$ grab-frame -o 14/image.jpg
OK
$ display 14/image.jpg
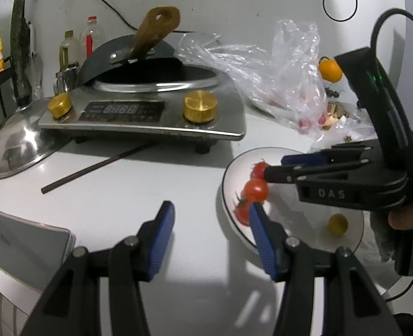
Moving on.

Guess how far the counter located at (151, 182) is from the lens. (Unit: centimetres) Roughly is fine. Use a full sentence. From the viewpoint of this photo, the counter located at (151, 182) is 22 cm away.
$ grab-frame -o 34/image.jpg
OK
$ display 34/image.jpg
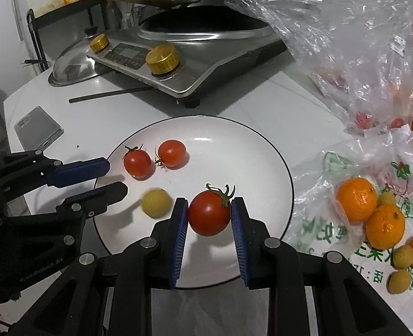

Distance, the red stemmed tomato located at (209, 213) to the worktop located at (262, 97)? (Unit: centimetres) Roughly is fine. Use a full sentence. The estimated distance from the worktop located at (262, 97) to the red stemmed tomato located at (209, 213) is 25 cm.
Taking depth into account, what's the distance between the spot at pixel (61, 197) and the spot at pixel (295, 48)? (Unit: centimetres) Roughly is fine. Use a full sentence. Going straight from the spot at pixel (61, 197) to the spot at pixel (295, 48) covers 41 cm.
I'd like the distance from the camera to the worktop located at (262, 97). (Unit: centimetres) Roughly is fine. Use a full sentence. Judging by eye, the worktop located at (262, 97) is 31 cm from the camera.
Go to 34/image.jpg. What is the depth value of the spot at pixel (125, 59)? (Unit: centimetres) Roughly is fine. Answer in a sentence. The distance between the camera and the spot at pixel (125, 59) comes out to 28 cm.
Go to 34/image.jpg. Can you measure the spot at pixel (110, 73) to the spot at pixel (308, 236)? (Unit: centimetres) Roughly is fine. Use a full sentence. The 3D distance between the spot at pixel (110, 73) and the spot at pixel (308, 236) comes to 48 cm.
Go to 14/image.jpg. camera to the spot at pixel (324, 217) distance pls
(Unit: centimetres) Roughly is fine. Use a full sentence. The spot at pixel (324, 217) lies at roughly 18 cm from the camera.
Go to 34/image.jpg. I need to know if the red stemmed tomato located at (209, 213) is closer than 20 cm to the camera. yes
